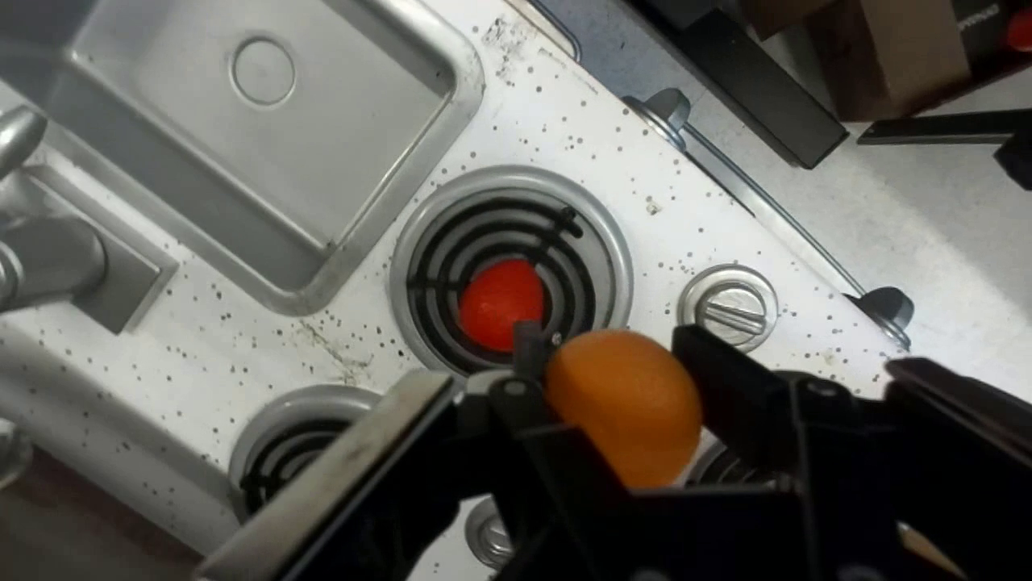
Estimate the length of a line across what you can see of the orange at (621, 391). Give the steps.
Actual size ≈ 3.8 cm
Endpoints: (572, 340), (688, 461)
Size in the image = sqrt((688 - 572)^2 + (461 - 340)^2) = 168 px
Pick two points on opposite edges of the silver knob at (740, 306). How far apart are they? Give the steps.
Actual size ≈ 5.3 cm
Endpoints: (689, 284), (775, 322)
Size in the image = sqrt((775 - 689)^2 + (322 - 284)^2) = 94 px
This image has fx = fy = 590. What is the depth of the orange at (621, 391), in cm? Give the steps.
Depth = focal length * actual size / size in the image = 590 * 3.8 / 168 = 13.3 cm
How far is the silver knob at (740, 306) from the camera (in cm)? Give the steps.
Depth = focal length * actual size / size in the image = 590 * 5.3 / 94 = 33.3 cm
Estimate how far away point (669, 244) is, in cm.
33.3
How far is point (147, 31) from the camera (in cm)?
37.0
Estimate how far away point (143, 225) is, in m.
0.340
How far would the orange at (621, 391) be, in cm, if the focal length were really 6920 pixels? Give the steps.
Depth = focal length * actual size / size in the image = 6920 * 3.8 / 168 = 156.5 cm
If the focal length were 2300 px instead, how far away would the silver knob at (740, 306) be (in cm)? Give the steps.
Depth = focal length * actual size / size in the image = 2300 * 5.3 / 94 = 129.7 cm
